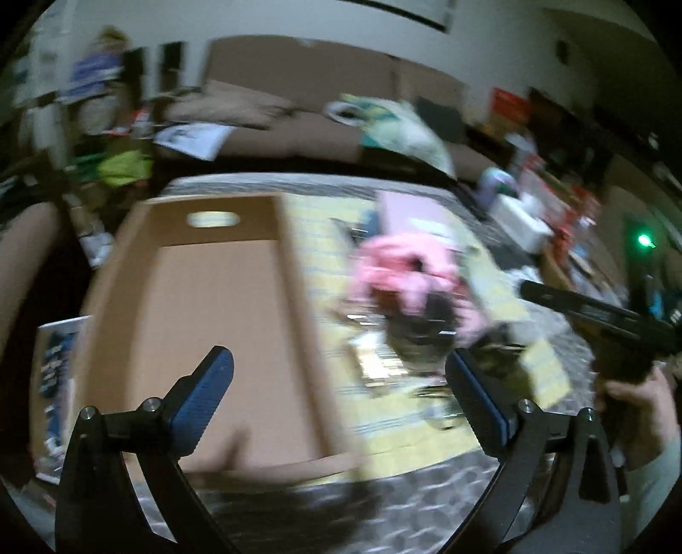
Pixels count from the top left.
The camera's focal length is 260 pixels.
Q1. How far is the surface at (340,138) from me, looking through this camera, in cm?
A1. Looks like 102.2 centimeters.

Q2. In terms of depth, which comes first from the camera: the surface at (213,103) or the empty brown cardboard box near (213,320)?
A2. The empty brown cardboard box near (213,320) is nearer.

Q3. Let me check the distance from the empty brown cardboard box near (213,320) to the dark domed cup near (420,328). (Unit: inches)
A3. 9.7 inches

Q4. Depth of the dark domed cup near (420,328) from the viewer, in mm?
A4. The depth is 272 millimeters.

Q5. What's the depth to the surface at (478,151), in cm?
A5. I'd estimate 148.1 centimeters.

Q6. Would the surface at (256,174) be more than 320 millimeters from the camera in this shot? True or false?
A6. true

